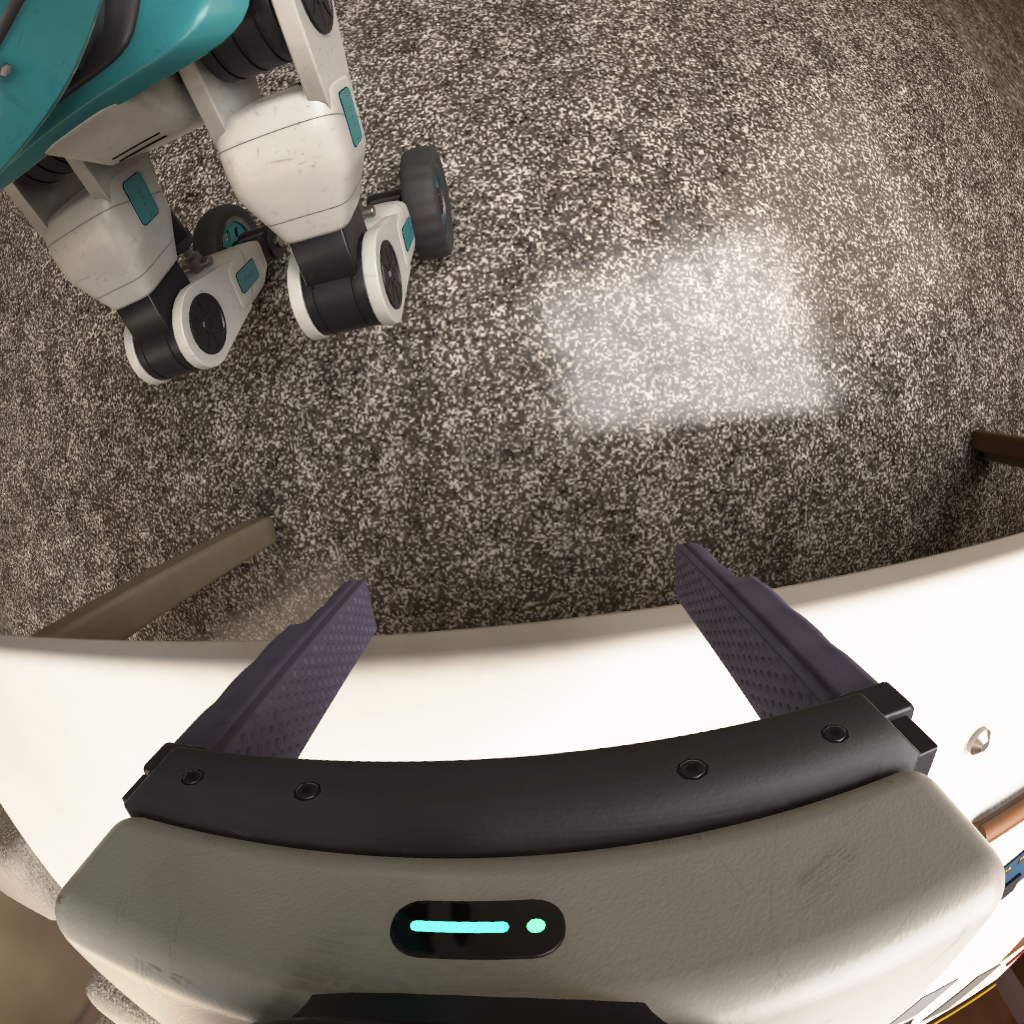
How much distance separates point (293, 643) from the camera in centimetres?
14.6

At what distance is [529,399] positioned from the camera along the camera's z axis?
930 millimetres

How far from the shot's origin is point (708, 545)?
0.982 metres

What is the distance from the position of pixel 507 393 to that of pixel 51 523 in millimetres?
1343

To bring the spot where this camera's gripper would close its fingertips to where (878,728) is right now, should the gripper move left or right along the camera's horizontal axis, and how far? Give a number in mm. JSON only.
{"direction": "right", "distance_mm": 53}

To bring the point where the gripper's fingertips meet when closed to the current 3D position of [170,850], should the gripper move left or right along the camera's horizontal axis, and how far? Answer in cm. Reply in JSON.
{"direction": "left", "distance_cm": 5.3}

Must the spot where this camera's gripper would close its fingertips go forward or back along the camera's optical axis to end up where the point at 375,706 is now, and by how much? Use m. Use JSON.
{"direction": "forward", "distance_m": 0.039}

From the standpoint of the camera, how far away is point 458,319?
2.951ft

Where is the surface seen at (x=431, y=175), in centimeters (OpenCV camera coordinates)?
(-12.4, -52.0, 65.4)

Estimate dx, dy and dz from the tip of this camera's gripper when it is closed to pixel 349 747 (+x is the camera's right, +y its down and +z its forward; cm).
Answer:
(-9.5, 9.9, 4.6)

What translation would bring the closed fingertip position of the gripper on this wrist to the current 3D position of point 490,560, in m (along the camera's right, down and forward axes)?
(-0.047, 0.064, 0.796)

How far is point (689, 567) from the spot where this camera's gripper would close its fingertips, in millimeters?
68

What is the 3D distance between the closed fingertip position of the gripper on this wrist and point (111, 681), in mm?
292

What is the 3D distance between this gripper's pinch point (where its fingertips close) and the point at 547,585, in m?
0.815

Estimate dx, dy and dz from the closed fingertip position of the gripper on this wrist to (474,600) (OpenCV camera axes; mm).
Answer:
(-81, 149, 816)

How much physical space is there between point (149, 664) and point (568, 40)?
1262 millimetres

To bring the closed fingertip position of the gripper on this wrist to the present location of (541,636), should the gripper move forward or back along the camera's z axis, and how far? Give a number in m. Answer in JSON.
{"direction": "forward", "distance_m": 0.046}

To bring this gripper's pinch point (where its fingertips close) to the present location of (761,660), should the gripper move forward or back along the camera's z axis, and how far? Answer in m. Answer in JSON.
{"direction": "back", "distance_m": 0.091}

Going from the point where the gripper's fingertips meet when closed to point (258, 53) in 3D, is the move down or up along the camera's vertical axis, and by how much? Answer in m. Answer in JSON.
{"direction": "up", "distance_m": 0.417}

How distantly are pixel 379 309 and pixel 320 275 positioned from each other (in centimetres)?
7.7
